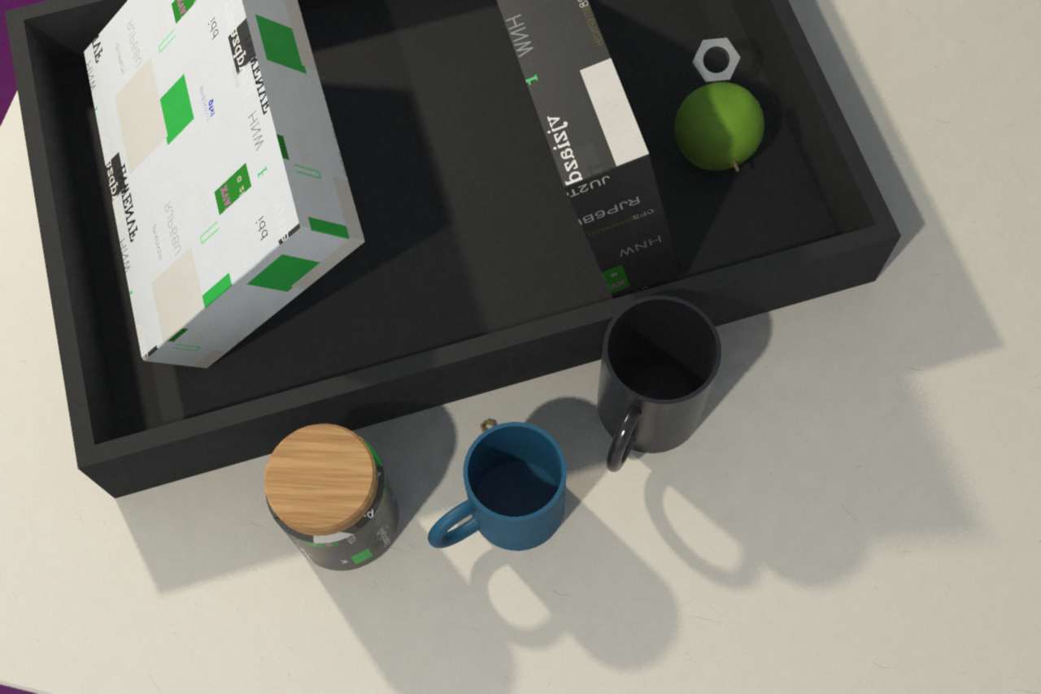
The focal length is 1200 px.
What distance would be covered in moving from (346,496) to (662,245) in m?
0.290

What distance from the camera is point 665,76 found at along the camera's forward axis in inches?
39.77

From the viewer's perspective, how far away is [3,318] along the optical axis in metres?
0.939

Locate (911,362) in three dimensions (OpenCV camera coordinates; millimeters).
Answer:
(296, 11, 909)

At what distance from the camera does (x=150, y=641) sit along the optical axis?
2.755 ft

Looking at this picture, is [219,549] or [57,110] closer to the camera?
[219,549]

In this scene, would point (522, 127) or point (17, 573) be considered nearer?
point (17, 573)

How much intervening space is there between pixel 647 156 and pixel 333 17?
419mm

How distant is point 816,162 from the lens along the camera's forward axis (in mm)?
949

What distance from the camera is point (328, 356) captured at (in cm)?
91.8

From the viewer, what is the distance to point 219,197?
2.732 ft

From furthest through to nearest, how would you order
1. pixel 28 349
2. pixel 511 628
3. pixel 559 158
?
pixel 28 349
pixel 511 628
pixel 559 158

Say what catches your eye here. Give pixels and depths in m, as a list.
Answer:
- jar (331, 496): 0.765 m
- mug (510, 487): 0.873 m

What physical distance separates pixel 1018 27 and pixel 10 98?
57.05 inches

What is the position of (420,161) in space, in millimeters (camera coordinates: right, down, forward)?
(-82, -152, 983)

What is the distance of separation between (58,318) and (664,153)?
48.5cm

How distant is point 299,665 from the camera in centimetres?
83.1

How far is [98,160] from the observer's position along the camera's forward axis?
99.0cm
